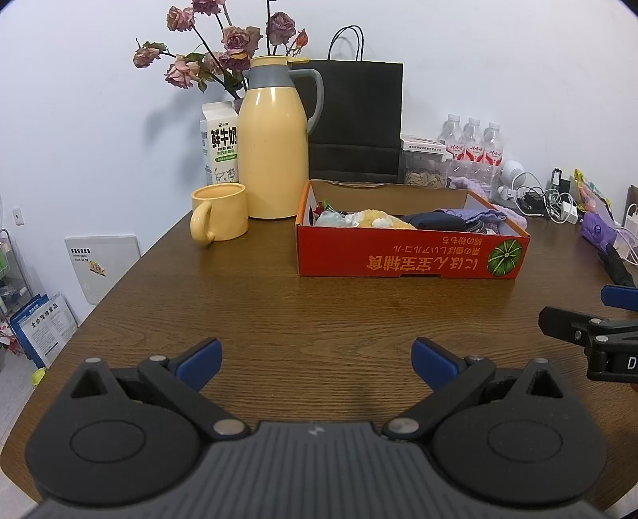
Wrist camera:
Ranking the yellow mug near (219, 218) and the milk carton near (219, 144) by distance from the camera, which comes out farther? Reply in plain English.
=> Ranking the yellow mug near (219, 218) and the milk carton near (219, 144) by depth, the farther comes out as the milk carton.
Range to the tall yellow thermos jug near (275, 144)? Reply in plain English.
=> The camera sees the tall yellow thermos jug near (275, 144) at a depth of 486 mm.
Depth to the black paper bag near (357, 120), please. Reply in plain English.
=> The black paper bag near (357, 120) appears at a camera distance of 594 mm.
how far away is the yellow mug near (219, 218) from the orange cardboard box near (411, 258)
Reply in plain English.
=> The orange cardboard box near (411, 258) and the yellow mug near (219, 218) sit about 295 mm from each other.
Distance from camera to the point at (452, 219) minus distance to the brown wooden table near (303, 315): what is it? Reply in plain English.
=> Along the optical axis, the point at (452, 219) is offset behind the brown wooden table near (303, 315) by 59 mm.
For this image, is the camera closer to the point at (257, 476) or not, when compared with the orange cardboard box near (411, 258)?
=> yes
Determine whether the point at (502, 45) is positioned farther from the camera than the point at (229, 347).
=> yes
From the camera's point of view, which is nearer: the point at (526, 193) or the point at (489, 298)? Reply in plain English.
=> Of the point at (526, 193) and the point at (489, 298), the one in front from the camera's view is the point at (489, 298).
